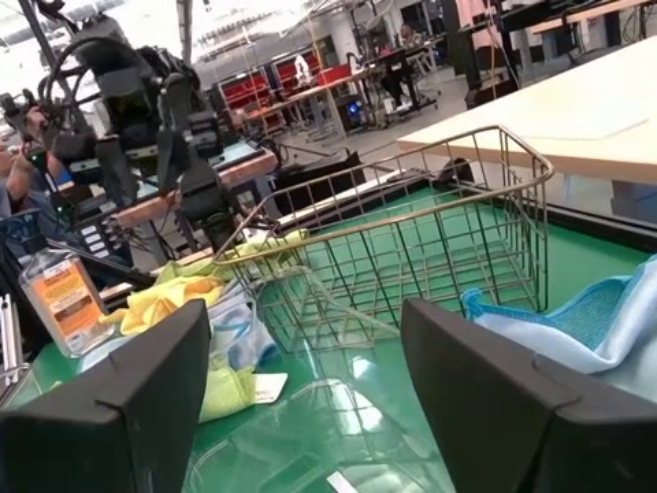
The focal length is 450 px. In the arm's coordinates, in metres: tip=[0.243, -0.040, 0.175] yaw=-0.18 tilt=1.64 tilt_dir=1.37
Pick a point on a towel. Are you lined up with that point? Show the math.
Towel: at (626, 334)
Where the gripper would land, going straight down: below the picture
Gap right in the picture ~ 0.165 m
Gap up in the picture ~ 0.142 m
Picture right, in the arm's axes = (cos(yaw), sin(yaw)) = (cos(-0.18), sin(-0.18)) = (0.984, -0.179)
Picture up, in the arm's axes = (-sin(yaw), cos(yaw)) = (0.179, 0.984)
Move = gap right * picture right + gap up * picture up = 0.165 * (0.984, -0.179) + 0.142 * (0.179, 0.984) = (0.188, 0.110) m
Goal = tip + move = (0.243, -0.040) + (0.188, 0.110) = (0.431, 0.070) m
Length of the move = sqrt(0.188**2 + 0.110**2) = 0.218 m
Lined up (within 0.02 m)? 0.218 >= 0.02, so no
